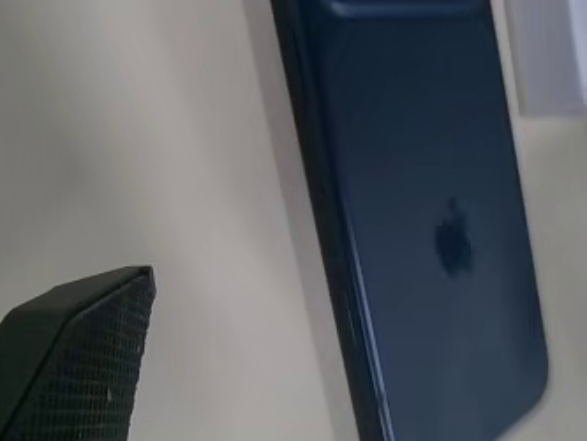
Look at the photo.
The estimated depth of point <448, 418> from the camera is 173 mm.
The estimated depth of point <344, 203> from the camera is 153 mm.
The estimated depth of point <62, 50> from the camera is 114 mm.
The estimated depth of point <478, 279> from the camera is 184 mm.
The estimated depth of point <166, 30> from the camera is 127 mm.
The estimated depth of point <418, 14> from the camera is 170 mm.
